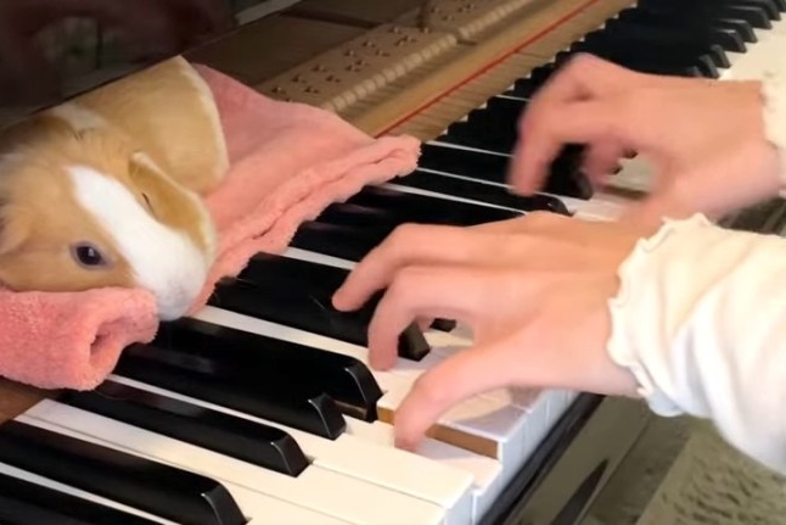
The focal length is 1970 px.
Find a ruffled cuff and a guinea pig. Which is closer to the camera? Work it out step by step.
Ruffled cuff: pixel (646, 317), depth: about 70.1 cm
Guinea pig: pixel (94, 191), depth: about 81.3 cm
Depths: 70.1 < 81.3
Answer: ruffled cuff
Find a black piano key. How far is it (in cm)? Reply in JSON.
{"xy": [194, 425], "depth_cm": 74.6}
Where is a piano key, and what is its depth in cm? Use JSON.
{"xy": [396, 383], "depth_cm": 77.6}
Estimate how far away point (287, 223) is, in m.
0.881
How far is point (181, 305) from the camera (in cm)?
81.2
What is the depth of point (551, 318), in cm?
72.0
